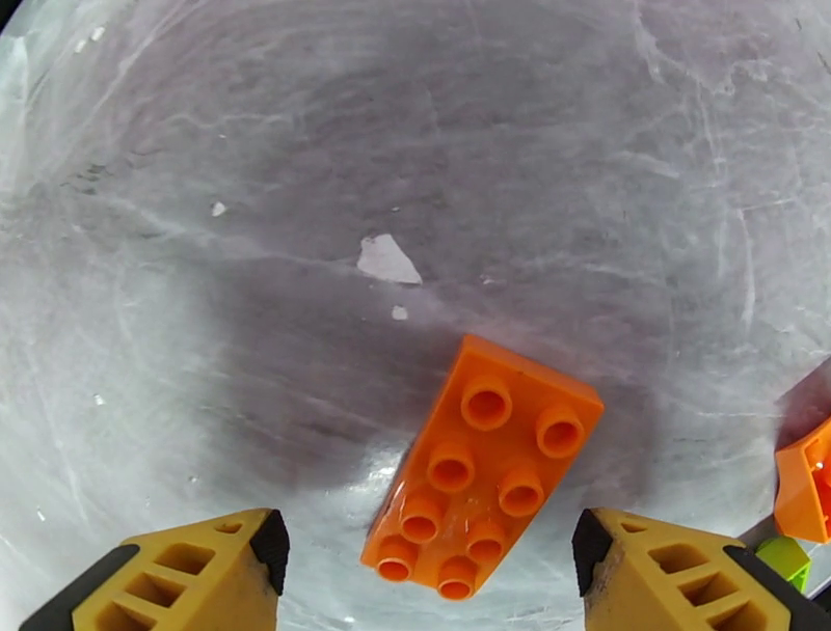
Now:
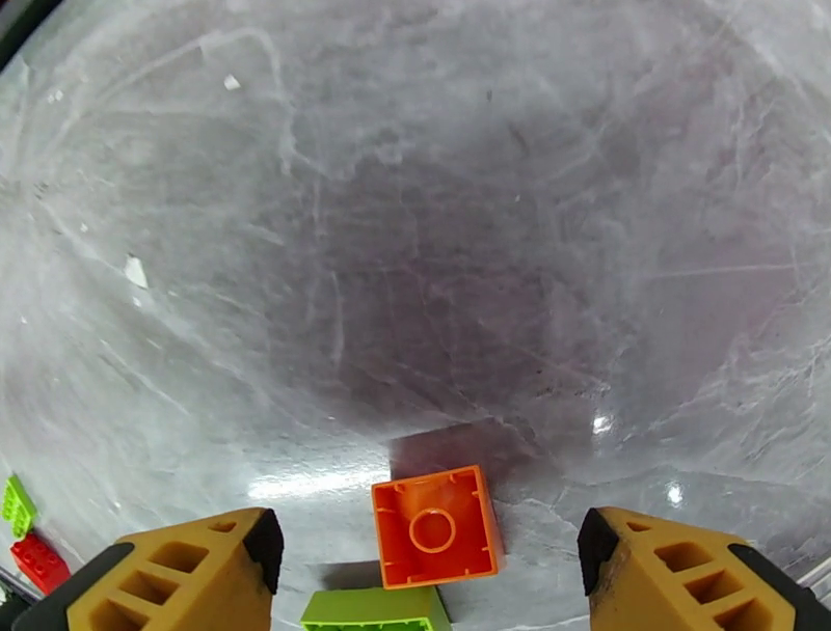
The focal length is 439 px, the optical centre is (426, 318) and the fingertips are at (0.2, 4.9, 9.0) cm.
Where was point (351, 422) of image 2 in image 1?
[755, 390]
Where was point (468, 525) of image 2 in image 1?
out of view
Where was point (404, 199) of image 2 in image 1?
[780, 122]
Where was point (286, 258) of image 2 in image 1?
[685, 197]
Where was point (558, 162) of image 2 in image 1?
out of view
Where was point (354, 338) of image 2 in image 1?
[763, 288]
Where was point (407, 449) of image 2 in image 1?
[794, 400]
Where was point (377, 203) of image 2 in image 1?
[762, 126]
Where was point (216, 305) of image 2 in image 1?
[586, 282]
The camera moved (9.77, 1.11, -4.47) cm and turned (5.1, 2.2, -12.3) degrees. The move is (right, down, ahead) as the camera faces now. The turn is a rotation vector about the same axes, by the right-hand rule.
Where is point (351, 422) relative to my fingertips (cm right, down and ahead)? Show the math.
Match in image 1: (755, 390)
Lens distortion: too large to triangulate
Depth by eye ≈ 13.0 cm
Right of the camera = (x - centre x) · depth / focal length = (351 - 426) · 13.0 / 439 = -2.2 cm
Down from the camera = (y - centre y) · depth / focal length = (422 - 318) · 13.0 / 439 = 3.1 cm
From the fingertips = (right, down, depth) - fingertips = (-2.2, 3.1, 13.0) - (0.2, 4.9, 9.0) = (-2.4, -1.8, 4.0) cm
Would the fingertips close on that exact spot? no
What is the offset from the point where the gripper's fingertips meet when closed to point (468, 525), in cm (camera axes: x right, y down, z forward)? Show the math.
Match in image 1: out of view, so can't triangulate
Depth by eye ≈ 10.9 cm
Right of the camera ≈ 1.2 cm
Down from the camera ≈ 5.7 cm
From the fingertips = (right, down, depth) - fingertips = (1.2, 5.7, 10.9) - (0.2, 4.9, 9.0) = (1.0, 0.8, 1.9) cm
Would the fingertips close on that exact spot? maybe
